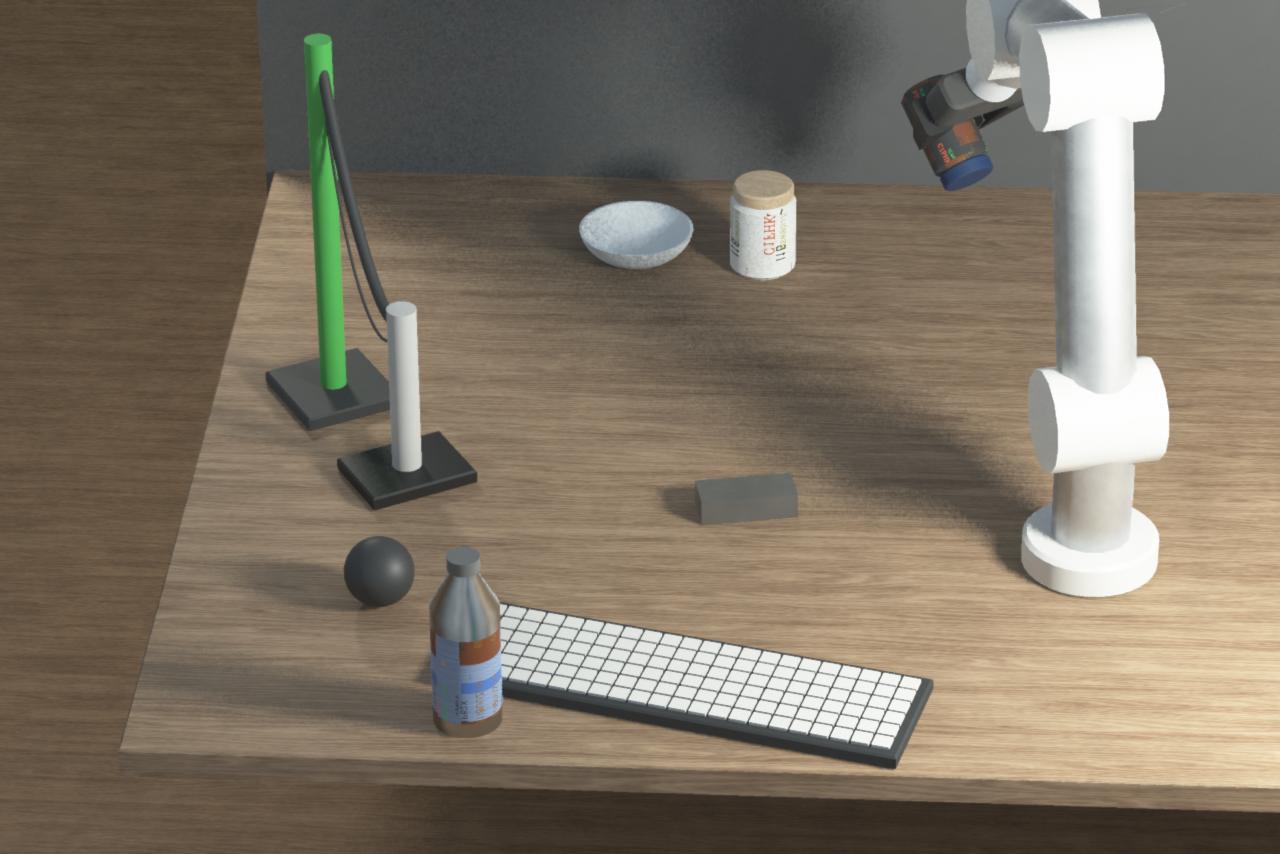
Estimate the camera's range to the point at <989, 87>. I need it in feet. -> 14.5
Pick the farther one: the ball @ <379, 571> or the bowl @ <636, 233>. -> bowl
Between the bottle @ <465, 650> and the point at <1193, 217>, how much farther out is the latter? I need it in feet. -> 2.9
Judging by depth only, is the point at <709, 560> nearer to the viewer than the point at <622, 795>? Return a boolean. -> true
What's the depth to the jar @ <763, 225>? I need it in feet. -> 15.4
